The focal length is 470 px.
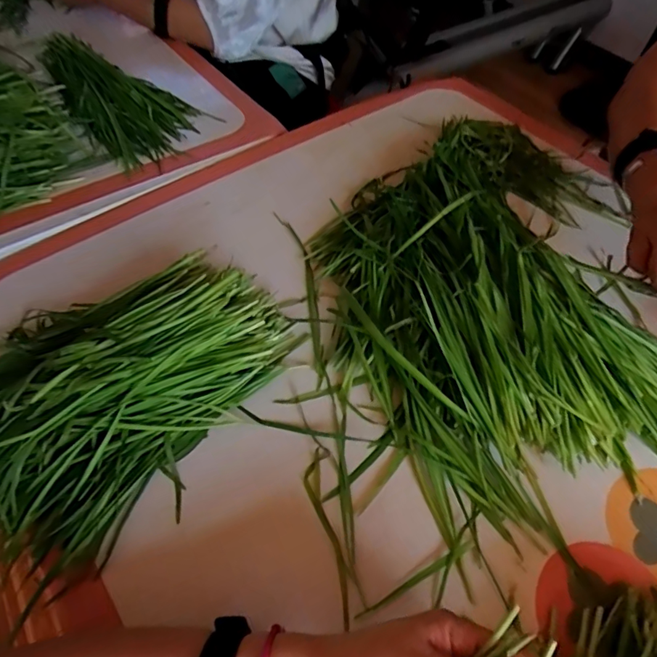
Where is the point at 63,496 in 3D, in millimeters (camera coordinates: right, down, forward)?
(-210, 133, 370)

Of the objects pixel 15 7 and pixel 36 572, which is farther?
pixel 15 7

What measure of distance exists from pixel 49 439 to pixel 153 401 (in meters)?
0.083

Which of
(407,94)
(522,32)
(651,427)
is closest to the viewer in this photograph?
(651,427)

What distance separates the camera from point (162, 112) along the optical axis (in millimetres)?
699

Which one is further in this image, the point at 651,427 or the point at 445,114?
the point at 445,114

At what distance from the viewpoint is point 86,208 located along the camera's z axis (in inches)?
22.58

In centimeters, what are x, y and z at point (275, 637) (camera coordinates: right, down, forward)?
(-3.2, 18.4, 27.7)

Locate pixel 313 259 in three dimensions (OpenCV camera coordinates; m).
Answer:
(-0.017, -0.078, 0.530)

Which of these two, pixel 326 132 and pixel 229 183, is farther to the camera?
pixel 326 132

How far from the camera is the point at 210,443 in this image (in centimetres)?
40.9

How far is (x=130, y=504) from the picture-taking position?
37.9 centimetres

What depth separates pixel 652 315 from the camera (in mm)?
498

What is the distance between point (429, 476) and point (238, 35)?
0.842 metres

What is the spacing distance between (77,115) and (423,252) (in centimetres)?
53.0

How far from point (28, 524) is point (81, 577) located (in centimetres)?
6.1

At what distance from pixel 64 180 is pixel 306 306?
0.370m

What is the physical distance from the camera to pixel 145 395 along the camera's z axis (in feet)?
1.272

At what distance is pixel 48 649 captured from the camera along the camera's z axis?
279 millimetres

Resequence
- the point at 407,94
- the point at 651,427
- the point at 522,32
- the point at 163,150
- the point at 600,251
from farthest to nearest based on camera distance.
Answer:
the point at 522,32 > the point at 407,94 > the point at 163,150 > the point at 600,251 > the point at 651,427

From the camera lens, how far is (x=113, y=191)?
59.4cm

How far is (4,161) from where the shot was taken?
1.830ft

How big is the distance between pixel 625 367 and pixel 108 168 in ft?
2.110
